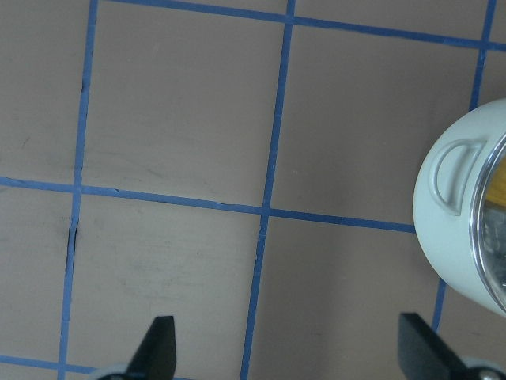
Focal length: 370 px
Operator: How far is the pot handle at <473, 146> laterally from where the fingertips are?
(A) left 0.199m
(B) right 0.199m
Robot: B
Operator: The pot handle at <473, 146>: how far in front of the fingers, along the direction the hand points?
(A) 0.135m
(B) 0.302m
(C) 0.202m
(D) 0.453m
Robot: C
